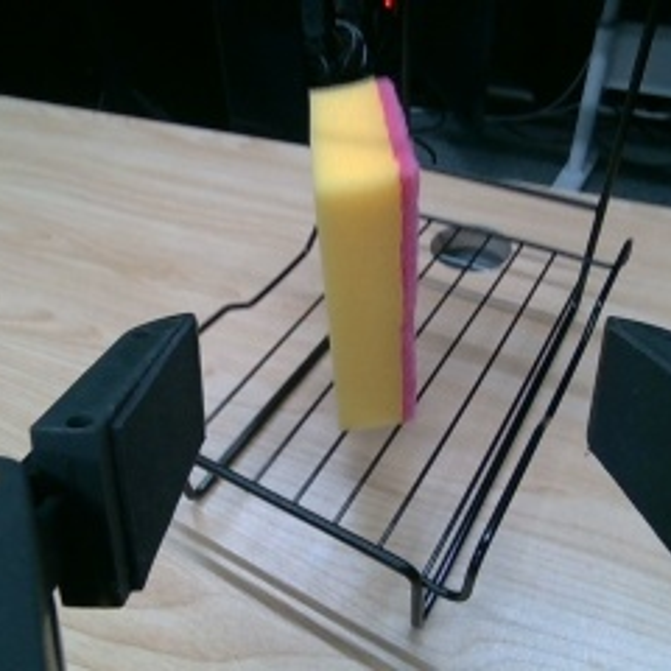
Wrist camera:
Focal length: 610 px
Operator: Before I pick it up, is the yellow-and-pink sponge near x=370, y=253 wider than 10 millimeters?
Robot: yes
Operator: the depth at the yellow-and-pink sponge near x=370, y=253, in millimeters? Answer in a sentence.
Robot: Measured from the camera, the yellow-and-pink sponge near x=370, y=253 is 183 millimeters away.
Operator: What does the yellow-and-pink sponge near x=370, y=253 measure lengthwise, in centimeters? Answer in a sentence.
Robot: The length of the yellow-and-pink sponge near x=370, y=253 is about 12.8 centimeters.
